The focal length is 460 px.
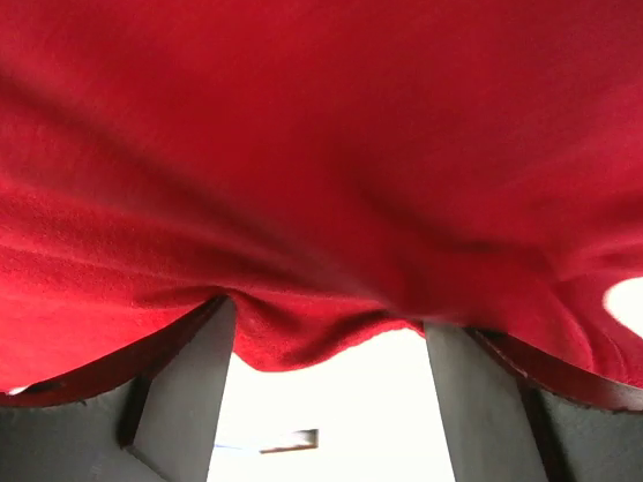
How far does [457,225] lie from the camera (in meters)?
0.11

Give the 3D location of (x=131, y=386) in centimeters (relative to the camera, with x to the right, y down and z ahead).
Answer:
(-3.1, 2.3, 7.3)

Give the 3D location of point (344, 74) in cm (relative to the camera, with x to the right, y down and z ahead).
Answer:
(0.4, -2.8, 7.7)

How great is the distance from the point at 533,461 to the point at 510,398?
0.035ft

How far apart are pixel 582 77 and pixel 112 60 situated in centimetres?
7.9

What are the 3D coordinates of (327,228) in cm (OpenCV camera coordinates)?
(0.1, -0.3, 10.2)

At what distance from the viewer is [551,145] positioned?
0.09 meters

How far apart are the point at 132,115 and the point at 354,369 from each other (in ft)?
0.59

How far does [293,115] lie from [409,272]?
0.05 m

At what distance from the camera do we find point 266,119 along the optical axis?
0.09 m

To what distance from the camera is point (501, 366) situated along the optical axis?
8.2 cm

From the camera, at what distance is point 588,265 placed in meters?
0.12

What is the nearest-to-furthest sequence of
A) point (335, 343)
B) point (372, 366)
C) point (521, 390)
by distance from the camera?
1. point (521, 390)
2. point (335, 343)
3. point (372, 366)

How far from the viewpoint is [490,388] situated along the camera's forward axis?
85 mm

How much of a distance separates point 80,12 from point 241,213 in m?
0.05

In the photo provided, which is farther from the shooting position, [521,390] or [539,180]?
[539,180]

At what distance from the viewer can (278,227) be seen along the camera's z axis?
10.3 cm

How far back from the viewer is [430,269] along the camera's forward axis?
11.3 cm

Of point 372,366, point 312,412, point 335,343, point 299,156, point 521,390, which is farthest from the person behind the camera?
point 312,412

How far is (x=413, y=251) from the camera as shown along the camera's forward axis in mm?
110

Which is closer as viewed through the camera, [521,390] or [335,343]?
[521,390]

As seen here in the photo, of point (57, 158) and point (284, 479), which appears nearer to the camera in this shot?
point (57, 158)

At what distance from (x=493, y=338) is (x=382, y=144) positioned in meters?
0.05
